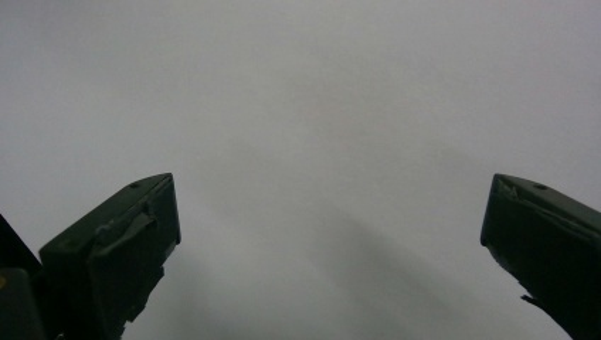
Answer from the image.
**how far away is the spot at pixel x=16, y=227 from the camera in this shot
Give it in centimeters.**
Depth: 16.3 centimeters.

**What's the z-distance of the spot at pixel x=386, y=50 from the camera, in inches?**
About 7.2 inches.

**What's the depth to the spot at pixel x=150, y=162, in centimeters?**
The depth is 16.9 centimeters.

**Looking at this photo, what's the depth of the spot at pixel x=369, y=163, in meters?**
It's roughly 0.159 meters from the lens.

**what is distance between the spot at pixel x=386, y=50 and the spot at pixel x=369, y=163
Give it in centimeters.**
7.3 centimeters

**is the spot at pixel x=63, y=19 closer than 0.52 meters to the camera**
yep

